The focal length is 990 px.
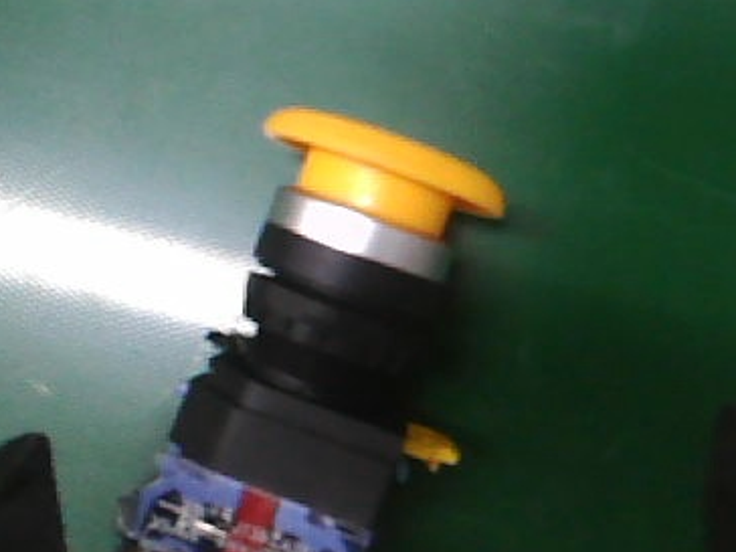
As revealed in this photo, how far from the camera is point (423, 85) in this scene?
0.567ft

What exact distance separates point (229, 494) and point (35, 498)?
3.6cm

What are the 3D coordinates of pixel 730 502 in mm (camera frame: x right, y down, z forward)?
(40, 25, 112)

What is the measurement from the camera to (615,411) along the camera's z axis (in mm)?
169

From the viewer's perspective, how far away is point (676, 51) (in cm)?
17.2

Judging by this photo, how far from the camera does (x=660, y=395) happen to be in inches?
6.65

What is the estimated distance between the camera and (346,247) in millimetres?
142

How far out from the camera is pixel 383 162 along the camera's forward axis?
145mm

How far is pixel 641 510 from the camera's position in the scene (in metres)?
0.168

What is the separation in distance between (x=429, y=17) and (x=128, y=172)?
6.0 cm

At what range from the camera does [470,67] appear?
0.567 feet

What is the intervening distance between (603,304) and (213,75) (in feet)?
0.258

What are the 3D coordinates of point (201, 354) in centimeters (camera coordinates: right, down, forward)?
(-2.9, 1.3, 17.2)

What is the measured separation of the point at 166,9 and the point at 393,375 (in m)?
0.079

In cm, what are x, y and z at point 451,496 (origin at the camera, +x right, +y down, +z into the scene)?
(1.4, 3.7, 16.9)

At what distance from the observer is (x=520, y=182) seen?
0.562 feet

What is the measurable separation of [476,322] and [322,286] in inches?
1.51

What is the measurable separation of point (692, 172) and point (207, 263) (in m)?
0.085
